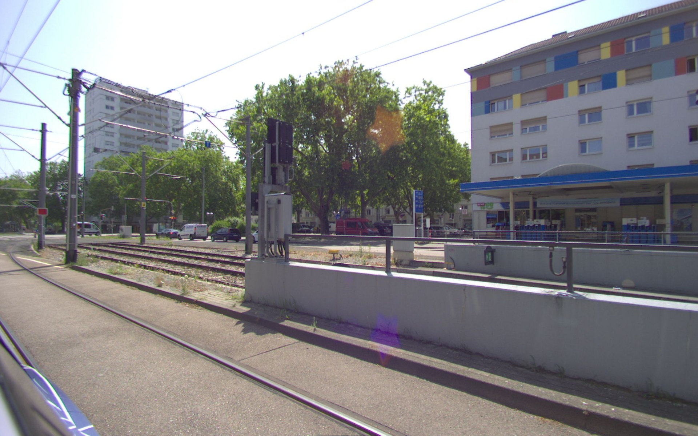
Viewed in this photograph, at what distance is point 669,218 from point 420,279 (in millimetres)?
23518

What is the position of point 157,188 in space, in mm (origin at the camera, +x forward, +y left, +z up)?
(68113, 34877, 5138)

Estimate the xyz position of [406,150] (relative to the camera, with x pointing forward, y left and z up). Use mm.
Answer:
(44150, -7678, 7880)

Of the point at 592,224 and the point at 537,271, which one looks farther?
the point at 592,224

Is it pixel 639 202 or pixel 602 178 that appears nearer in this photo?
pixel 602 178

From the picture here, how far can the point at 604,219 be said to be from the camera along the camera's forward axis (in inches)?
1303

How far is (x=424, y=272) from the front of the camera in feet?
39.5

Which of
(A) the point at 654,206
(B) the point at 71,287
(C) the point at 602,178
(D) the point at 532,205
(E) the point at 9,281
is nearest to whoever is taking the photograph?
(B) the point at 71,287

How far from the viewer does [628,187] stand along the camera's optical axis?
1072 inches

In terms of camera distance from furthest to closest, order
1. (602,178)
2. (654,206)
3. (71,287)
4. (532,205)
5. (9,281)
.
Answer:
1. (532,205)
2. (654,206)
3. (602,178)
4. (9,281)
5. (71,287)

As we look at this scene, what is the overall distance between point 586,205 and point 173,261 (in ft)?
95.0

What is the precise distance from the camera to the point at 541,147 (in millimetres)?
36705

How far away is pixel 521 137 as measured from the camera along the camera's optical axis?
37.7 meters

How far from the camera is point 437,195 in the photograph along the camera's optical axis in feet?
185

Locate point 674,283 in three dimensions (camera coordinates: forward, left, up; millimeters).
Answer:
(8558, -7818, -1535)

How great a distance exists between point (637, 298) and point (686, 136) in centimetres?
3094

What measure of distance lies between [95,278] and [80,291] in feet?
6.21

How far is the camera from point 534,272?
10546 mm

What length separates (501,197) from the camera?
35.0m

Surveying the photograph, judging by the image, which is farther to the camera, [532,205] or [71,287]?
[532,205]

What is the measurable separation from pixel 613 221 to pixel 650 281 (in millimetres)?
29188

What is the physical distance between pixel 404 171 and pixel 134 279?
3835 cm

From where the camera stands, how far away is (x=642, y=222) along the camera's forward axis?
25858 mm
